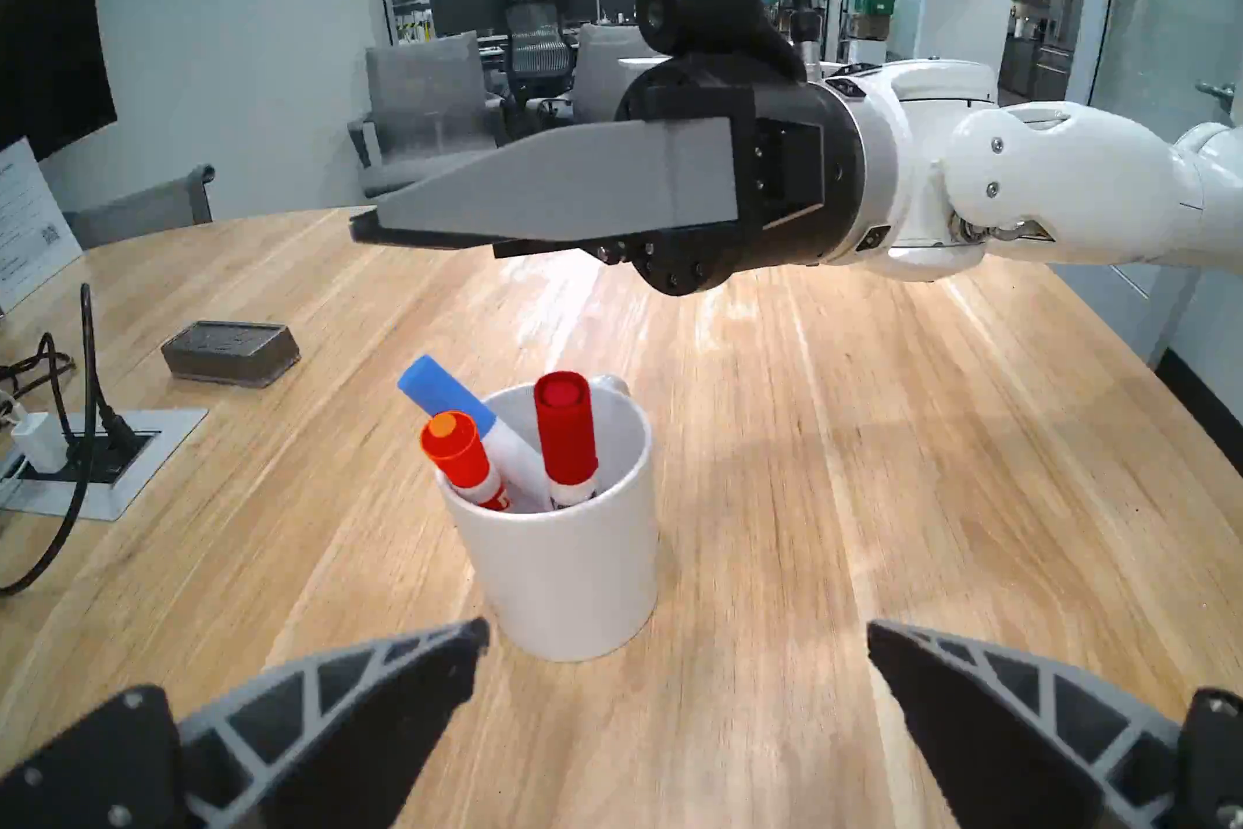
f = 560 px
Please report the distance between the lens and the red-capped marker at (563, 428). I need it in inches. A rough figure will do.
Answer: 7 inches
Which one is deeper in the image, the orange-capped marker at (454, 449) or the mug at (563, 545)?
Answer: The mug
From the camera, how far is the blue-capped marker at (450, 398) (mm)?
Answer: 185 millimeters
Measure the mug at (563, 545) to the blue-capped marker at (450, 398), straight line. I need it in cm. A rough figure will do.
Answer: 6 centimeters
